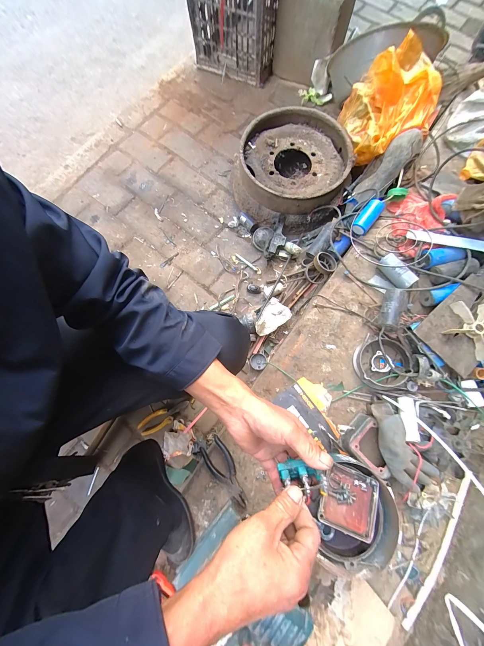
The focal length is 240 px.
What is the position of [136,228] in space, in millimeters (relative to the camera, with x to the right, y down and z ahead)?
(-433, -391, 970)

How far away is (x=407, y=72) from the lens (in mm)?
796

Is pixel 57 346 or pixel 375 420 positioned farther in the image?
pixel 375 420

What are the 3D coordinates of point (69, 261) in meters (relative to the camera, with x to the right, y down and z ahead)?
(-0.185, -0.066, 0.254)

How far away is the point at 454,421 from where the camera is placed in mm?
579

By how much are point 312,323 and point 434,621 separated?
653mm

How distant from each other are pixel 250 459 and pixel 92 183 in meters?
1.274

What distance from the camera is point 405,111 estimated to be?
0.750 meters

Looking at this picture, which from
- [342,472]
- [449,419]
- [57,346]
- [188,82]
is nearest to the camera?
[57,346]

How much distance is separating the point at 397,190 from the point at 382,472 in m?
0.798

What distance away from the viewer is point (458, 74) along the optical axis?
2.810 feet

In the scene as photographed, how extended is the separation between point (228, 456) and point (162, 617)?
0.402 m

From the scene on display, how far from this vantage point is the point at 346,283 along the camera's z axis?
27.79 inches

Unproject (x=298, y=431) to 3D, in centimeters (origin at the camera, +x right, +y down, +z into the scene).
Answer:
(7.0, 13.4, 29.2)

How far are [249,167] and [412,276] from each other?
0.682m

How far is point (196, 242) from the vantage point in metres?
0.945

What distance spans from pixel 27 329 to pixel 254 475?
55.2 centimetres

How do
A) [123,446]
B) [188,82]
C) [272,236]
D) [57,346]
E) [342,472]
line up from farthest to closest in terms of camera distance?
[188,82] > [272,236] > [123,446] > [342,472] > [57,346]

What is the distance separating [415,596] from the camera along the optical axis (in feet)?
1.654

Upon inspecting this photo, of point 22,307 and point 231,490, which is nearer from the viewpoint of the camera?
point 22,307

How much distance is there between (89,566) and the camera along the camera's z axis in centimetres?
33.0

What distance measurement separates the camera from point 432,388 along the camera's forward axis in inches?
23.40
